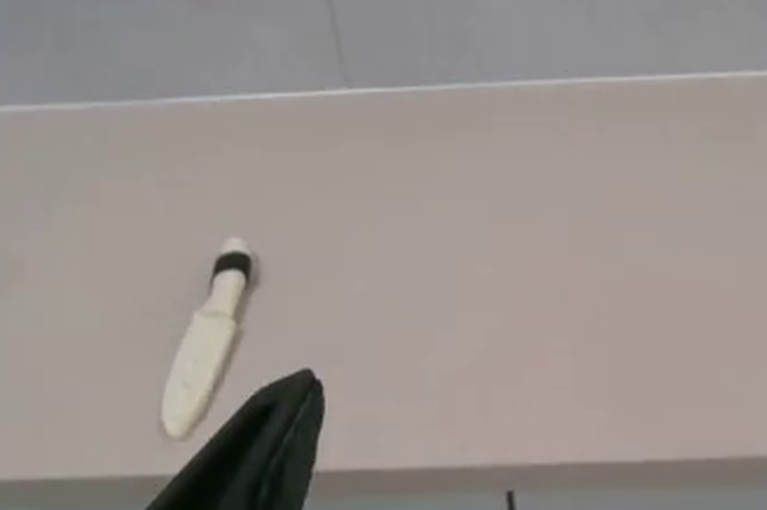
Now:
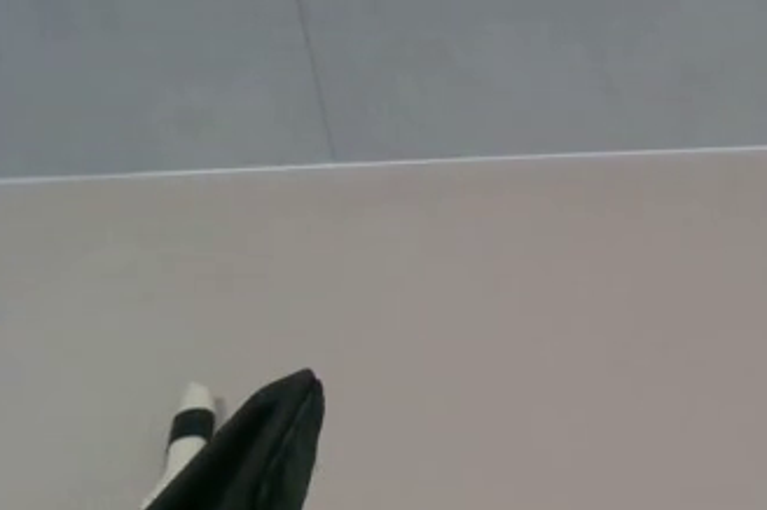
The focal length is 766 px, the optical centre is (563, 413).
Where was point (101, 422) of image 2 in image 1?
[147, 268]
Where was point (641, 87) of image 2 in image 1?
[624, 25]
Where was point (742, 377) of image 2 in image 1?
[712, 222]
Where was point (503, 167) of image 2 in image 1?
[499, 88]
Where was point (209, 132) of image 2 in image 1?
[229, 73]
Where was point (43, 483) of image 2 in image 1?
[99, 309]
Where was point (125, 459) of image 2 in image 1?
[170, 291]
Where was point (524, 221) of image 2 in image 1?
[519, 124]
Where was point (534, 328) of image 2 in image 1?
[528, 195]
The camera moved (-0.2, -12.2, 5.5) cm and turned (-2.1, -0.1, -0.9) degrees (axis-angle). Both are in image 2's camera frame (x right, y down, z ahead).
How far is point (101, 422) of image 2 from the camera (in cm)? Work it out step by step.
Match in image 1: (147, 268)
Lens distortion: small
With the camera's turn undone = (147, 268) rotated by (2.1, 0.1, 0.9) degrees = (148, 232)
Disparity in y = 232 - 422 = -190 px
Pixels from centre = 232 - 413 = -181 px
Depth = (focal length · move down - pixels from centre · move ahead) / disparity = (766 · (-12.2) - (-181) · 5.5) / (-190) = (-9345.2 - (-995.5)) / (-190) = -8349.7 / (-190) = 43.9 cm
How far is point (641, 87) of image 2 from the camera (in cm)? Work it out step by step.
Match in image 1: (624, 25)
Lens distortion: small
With the camera's turn undone = (624, 25) rotated by (2.1, 0.1, 0.9) degrees = (633, -10)
Disparity in y = -10 - 87 = -97 px
Pixels from centre = -10 - 413 = -423 px
Depth = (focal length · move down - pixels from centre · move ahead) / disparity = (766 · (-12.2) - (-423) · 5.5) / (-97) = (-9345.2 - (-2326.5)) / (-97) = -7018.7 / (-97) = 72.4 cm
